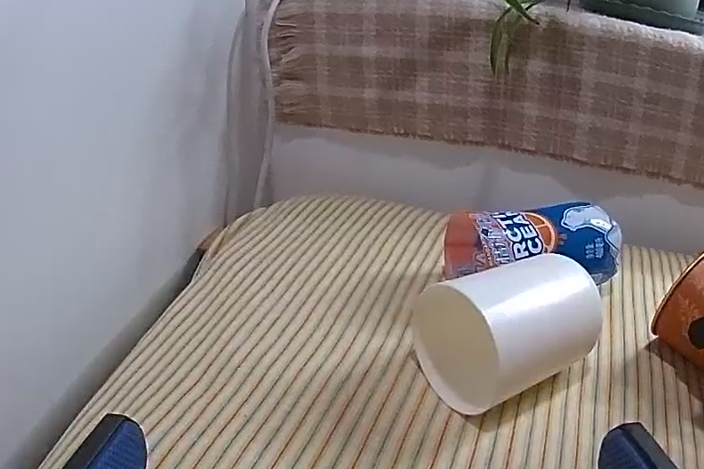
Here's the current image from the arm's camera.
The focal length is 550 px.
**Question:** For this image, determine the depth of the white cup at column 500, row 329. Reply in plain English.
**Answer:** Seen from the camera, the white cup at column 500, row 329 lies at a depth of 26.1 cm.

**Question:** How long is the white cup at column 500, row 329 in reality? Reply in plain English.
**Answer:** The length of the white cup at column 500, row 329 is about 11.4 cm.

